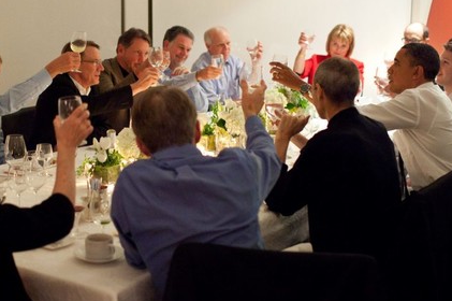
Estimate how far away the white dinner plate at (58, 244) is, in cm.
233.6
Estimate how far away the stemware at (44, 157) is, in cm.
316.2
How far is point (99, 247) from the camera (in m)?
2.182
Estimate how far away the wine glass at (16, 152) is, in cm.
310.7
